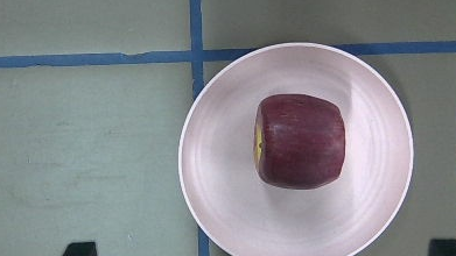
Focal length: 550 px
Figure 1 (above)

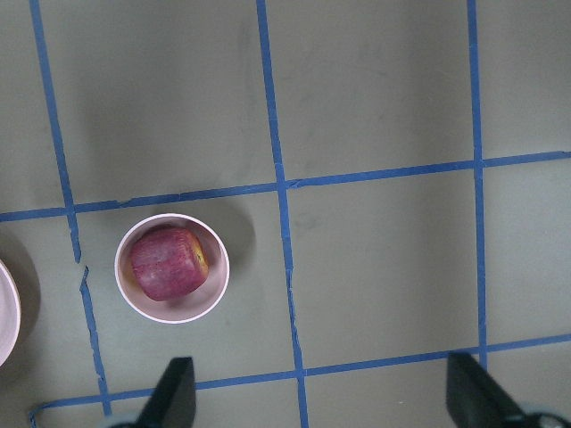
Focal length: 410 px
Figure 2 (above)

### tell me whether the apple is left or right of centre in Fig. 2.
left

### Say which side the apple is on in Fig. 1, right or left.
right

